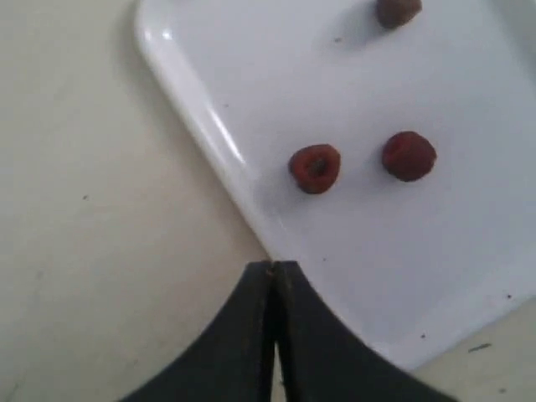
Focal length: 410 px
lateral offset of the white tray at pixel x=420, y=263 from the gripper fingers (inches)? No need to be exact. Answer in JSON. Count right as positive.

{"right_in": 3}

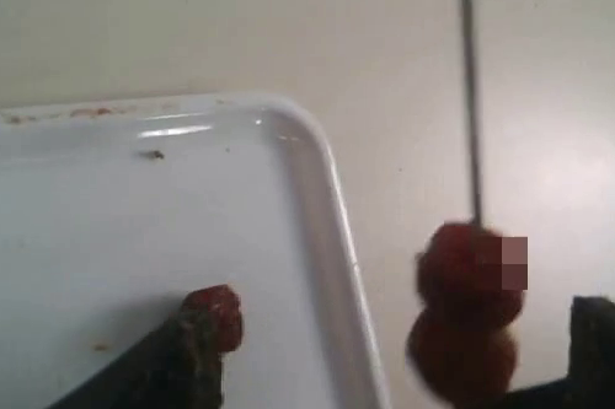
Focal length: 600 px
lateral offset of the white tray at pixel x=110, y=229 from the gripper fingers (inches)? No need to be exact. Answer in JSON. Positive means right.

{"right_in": -4}

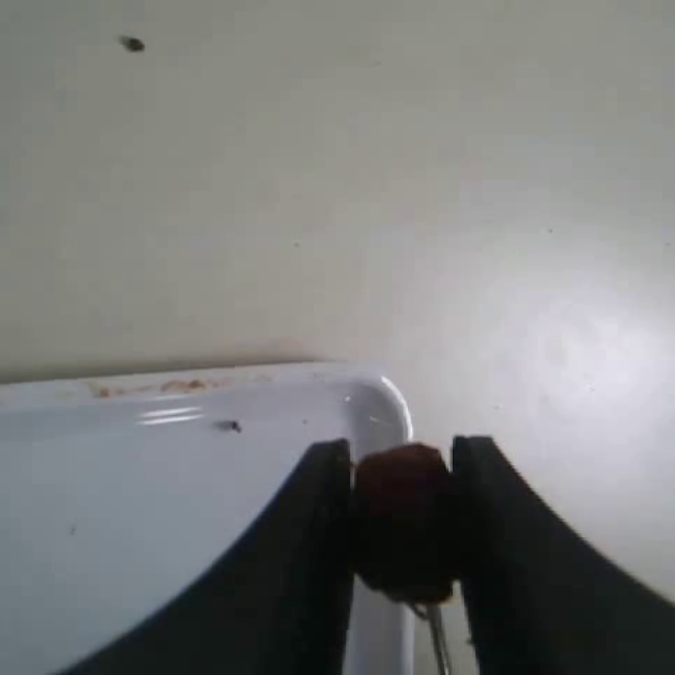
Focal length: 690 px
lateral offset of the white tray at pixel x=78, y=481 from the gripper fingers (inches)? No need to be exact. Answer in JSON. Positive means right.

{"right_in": -3}

